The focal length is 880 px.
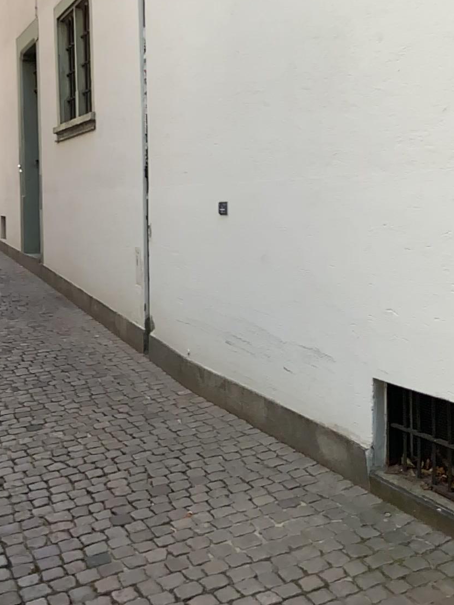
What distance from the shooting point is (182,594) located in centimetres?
323

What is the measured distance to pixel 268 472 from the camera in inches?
167

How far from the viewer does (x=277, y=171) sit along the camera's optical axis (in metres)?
4.60

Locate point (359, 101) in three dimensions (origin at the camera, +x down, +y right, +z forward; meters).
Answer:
(-0.90, 0.60, 3.85)

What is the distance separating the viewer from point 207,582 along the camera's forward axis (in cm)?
329

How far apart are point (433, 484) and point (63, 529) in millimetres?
1568

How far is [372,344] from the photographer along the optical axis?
3.92 metres

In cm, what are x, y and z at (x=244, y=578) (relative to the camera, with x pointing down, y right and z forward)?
(100, 7, 330)

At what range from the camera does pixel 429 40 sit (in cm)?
339

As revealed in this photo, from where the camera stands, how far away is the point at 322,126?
13.6ft

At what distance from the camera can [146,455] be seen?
4.58 m

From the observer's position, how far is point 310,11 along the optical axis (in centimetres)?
416

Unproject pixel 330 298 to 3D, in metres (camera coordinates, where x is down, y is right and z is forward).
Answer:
(-0.02, 0.50, 4.20)
